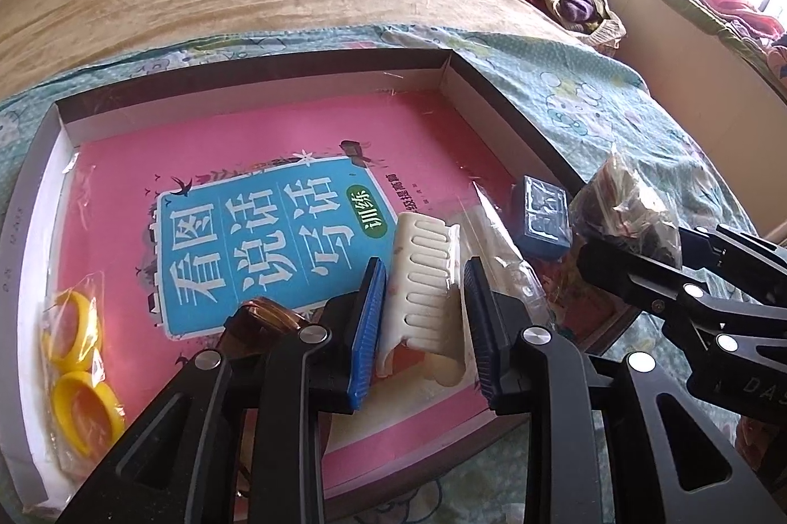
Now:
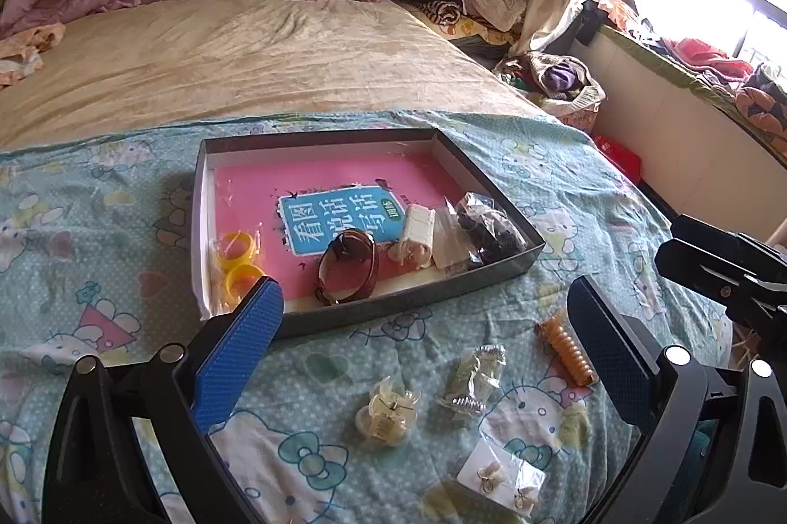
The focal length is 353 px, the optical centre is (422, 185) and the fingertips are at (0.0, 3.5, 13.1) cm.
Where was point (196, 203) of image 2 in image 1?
[11, 226]
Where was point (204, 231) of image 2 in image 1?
[39, 278]
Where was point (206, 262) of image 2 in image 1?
[36, 349]
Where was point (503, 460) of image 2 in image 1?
out of view
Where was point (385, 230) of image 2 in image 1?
[354, 263]
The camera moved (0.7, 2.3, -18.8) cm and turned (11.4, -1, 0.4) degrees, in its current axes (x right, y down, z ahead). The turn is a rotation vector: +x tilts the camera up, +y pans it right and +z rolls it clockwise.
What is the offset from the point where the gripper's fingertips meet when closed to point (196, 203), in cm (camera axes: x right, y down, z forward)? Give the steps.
In image 1: (11, 226)
Lens distortion: too large to triangulate
Estimated depth ≈ 25.5 cm
Right of the camera ≈ -19.3 cm
Down from the camera ≈ 1.6 cm
Offset = (right, down, depth) - fingertips = (-19.3, 1.6, 25.5) - (0.0, 3.5, 13.1) = (-19.3, -1.9, 12.4) cm
If I closed now, would that point be between the fingertips? no
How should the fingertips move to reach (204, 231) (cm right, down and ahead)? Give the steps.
In image 1: (39, 278)
Lens distortion: too large to triangulate
Estimated depth ≈ 26.7 cm
Right of the camera ≈ -19.3 cm
Down from the camera ≈ 4.1 cm
Offset = (right, down, depth) - fingertips = (-19.3, 4.1, 26.7) - (0.0, 3.5, 13.1) = (-19.3, 0.6, 13.6) cm
If I closed now, would that point be between the fingertips? no
